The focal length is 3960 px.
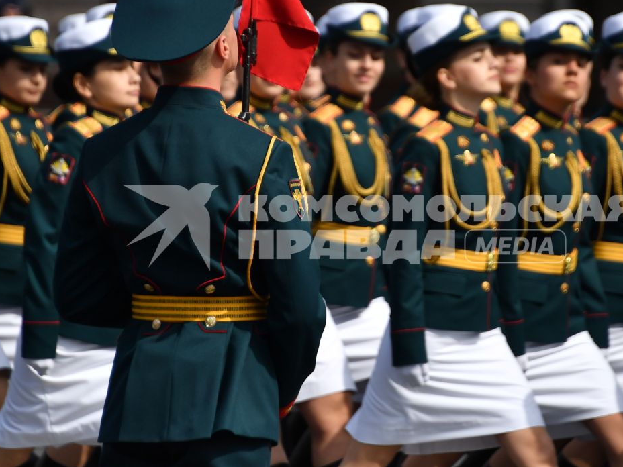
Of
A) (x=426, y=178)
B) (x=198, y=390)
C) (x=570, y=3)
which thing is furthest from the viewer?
(x=570, y=3)

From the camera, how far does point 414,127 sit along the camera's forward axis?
45.1 ft

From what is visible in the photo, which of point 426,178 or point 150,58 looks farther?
point 426,178

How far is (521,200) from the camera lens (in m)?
14.3

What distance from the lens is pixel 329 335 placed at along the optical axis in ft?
50.0

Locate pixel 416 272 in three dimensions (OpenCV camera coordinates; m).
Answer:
(0.35, 0.13, 13.10)

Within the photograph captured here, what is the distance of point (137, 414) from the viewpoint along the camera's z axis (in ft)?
30.1

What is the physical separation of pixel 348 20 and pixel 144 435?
855 centimetres

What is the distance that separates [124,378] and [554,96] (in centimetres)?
570

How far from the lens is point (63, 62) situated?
14.8 m

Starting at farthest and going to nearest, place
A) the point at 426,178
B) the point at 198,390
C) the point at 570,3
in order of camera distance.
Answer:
the point at 570,3, the point at 426,178, the point at 198,390

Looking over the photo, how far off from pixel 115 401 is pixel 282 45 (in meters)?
1.43

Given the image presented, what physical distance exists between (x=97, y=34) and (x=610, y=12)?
3586cm

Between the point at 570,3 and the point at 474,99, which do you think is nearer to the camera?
the point at 474,99

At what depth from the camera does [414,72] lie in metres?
14.8

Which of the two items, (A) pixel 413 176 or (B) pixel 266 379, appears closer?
(B) pixel 266 379

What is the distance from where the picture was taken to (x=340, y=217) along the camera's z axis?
17266 mm

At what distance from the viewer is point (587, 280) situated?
14478 millimetres

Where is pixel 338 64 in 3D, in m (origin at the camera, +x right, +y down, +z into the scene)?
(0.12, -0.76, 17.92)

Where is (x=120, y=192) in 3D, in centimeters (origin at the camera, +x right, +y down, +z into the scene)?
(-45, -10, 929)

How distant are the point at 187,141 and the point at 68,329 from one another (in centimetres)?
457

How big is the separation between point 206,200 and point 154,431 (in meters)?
0.55

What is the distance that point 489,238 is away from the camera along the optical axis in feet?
44.8
